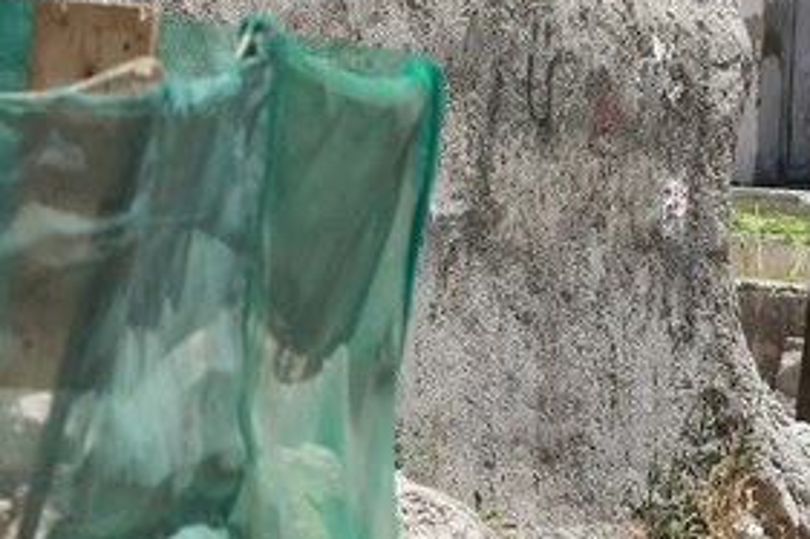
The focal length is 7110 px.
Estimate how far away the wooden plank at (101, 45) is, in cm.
891.4
